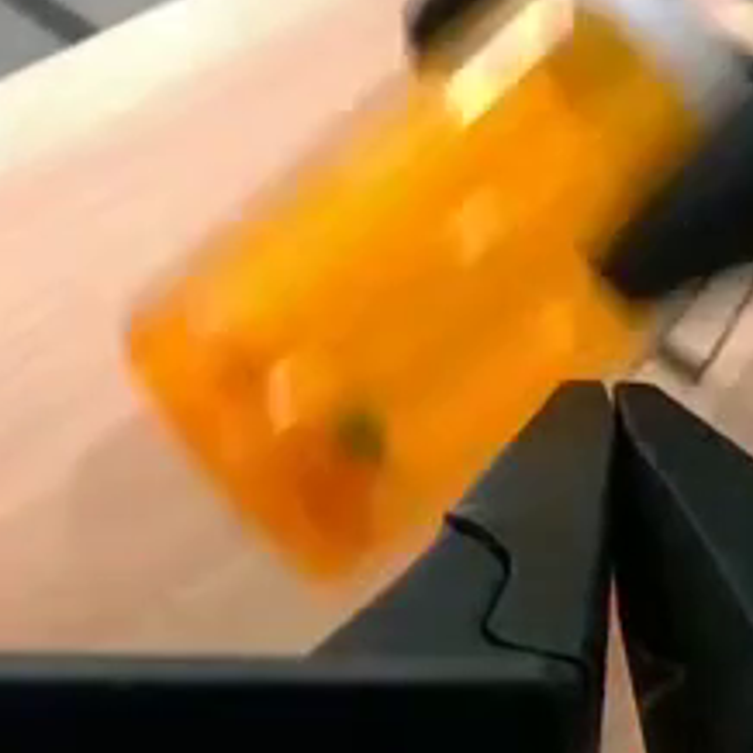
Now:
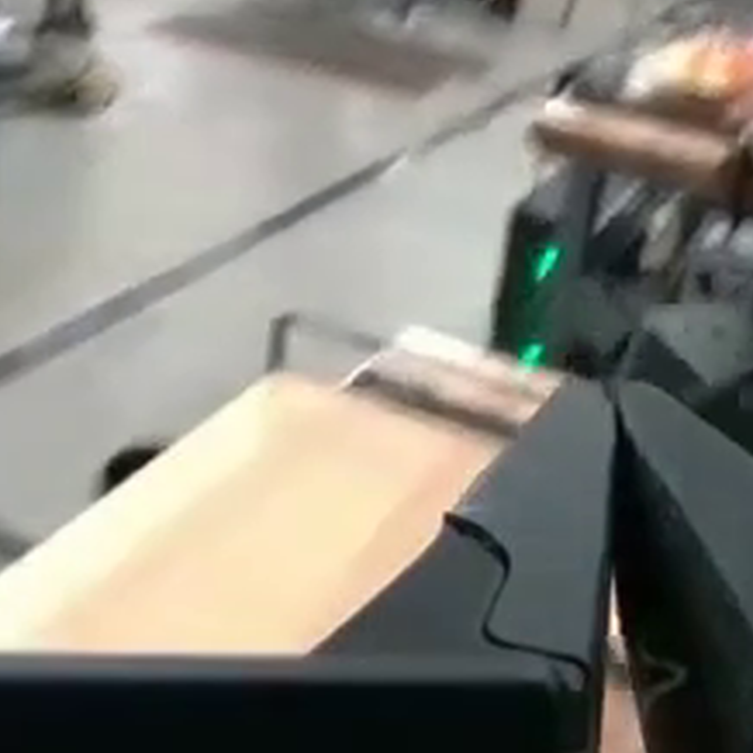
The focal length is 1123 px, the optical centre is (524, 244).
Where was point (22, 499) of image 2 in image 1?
hidden
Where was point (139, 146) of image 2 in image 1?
out of view
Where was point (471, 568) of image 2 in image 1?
on the gripper
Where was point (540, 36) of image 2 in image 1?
out of view
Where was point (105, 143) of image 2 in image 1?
out of view
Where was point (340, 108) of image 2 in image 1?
out of view
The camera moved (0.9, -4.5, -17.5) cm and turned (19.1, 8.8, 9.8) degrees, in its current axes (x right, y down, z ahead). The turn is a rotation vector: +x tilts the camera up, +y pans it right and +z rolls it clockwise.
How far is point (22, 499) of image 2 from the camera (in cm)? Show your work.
Same point in image 1: hidden, so can't triangulate
Depth ≈ 197.7 cm
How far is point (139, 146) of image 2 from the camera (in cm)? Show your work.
Same point in image 1: out of view, so can't triangulate
Depth ≈ 362.6 cm
